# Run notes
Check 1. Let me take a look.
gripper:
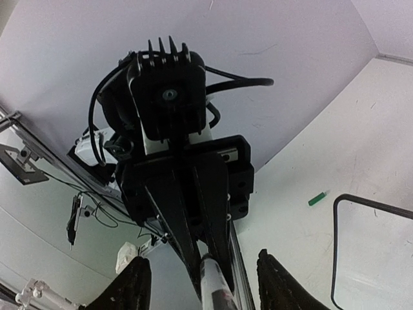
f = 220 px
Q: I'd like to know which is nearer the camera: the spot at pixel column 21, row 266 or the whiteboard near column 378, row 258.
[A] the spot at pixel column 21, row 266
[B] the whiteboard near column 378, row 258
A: B
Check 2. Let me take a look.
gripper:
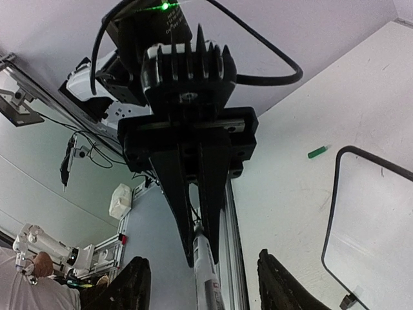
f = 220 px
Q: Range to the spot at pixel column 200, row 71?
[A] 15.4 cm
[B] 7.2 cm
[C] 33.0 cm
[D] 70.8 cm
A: B
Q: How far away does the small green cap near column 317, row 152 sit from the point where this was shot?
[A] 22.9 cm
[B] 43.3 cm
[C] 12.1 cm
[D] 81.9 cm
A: B
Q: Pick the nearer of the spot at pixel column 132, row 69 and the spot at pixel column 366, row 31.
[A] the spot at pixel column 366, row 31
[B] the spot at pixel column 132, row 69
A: B
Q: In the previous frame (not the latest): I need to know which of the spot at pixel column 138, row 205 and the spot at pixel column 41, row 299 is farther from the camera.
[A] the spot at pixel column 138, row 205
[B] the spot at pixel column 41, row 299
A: B
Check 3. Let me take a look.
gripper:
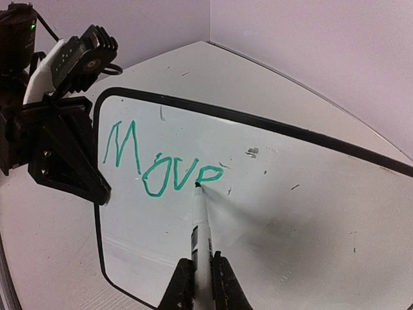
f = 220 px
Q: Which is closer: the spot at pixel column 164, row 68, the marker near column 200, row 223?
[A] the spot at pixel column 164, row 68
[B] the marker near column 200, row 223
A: B
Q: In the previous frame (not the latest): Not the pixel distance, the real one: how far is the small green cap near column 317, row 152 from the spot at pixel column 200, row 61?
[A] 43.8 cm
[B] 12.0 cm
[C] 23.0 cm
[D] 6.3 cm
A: A
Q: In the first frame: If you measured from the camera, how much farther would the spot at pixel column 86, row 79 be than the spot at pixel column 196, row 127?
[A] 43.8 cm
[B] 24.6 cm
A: A
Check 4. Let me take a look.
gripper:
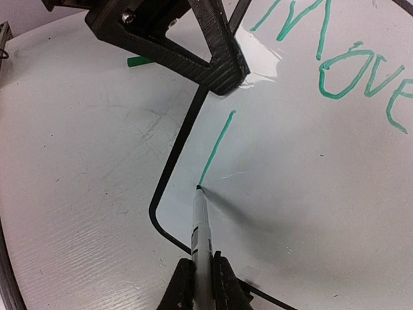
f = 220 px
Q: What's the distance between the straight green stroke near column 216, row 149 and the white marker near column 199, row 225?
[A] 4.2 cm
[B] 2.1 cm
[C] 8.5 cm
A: A
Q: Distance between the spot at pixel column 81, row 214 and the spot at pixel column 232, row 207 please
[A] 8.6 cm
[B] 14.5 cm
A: B
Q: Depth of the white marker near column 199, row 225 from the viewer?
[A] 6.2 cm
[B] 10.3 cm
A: B
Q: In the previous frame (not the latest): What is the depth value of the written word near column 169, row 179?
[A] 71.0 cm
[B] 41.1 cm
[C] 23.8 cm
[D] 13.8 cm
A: D
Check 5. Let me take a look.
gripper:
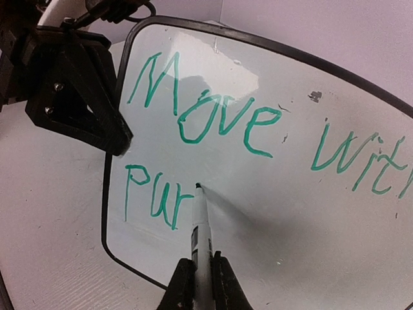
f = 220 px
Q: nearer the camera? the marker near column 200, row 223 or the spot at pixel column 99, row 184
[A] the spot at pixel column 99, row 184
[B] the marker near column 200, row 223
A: B
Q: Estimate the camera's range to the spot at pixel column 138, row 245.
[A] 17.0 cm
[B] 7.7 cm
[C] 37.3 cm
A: A
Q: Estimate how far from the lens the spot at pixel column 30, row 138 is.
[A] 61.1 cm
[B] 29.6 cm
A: B
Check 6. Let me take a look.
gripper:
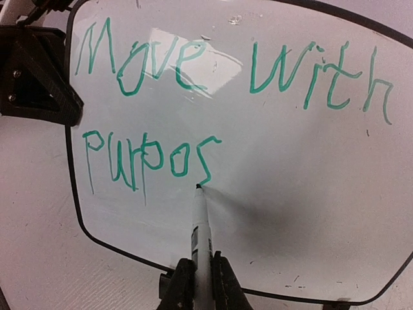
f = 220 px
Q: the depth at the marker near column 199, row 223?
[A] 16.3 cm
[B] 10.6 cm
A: B
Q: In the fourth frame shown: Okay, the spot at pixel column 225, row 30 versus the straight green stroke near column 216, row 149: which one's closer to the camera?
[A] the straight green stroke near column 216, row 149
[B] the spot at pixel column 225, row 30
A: B
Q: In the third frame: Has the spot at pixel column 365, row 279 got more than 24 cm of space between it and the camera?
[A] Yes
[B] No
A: B
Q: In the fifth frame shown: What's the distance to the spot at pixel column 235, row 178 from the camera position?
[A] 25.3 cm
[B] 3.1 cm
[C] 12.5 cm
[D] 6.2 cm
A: C
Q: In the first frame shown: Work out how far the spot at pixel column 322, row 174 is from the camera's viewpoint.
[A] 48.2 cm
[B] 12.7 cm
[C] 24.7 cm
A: A
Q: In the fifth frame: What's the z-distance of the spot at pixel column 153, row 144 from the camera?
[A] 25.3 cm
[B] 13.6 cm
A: B
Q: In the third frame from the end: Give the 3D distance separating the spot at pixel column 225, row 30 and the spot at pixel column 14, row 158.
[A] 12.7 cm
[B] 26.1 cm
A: B
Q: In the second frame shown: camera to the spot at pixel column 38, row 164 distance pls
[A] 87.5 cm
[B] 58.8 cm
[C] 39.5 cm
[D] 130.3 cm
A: D
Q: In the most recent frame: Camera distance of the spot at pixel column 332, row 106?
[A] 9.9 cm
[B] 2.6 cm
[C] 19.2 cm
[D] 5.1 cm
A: A
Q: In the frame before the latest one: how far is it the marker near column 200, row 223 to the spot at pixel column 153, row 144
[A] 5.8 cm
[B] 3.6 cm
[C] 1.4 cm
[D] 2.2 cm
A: A
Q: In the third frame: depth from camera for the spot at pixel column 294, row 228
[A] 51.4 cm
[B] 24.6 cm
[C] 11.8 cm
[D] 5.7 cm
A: C
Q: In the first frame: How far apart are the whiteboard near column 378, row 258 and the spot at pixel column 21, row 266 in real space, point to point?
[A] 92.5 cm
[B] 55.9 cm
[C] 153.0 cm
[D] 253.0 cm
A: D
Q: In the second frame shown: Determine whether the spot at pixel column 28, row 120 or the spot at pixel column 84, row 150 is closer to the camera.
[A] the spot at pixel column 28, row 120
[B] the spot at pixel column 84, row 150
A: A
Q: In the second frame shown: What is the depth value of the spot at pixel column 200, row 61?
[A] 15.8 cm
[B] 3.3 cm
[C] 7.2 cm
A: C
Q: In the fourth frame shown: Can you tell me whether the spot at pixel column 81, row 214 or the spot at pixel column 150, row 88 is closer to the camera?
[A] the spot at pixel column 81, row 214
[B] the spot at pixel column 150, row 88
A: A
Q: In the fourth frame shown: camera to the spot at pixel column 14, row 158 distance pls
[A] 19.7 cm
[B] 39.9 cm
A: A
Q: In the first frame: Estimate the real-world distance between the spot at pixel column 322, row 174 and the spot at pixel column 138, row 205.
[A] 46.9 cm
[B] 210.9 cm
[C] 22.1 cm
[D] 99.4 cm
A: A
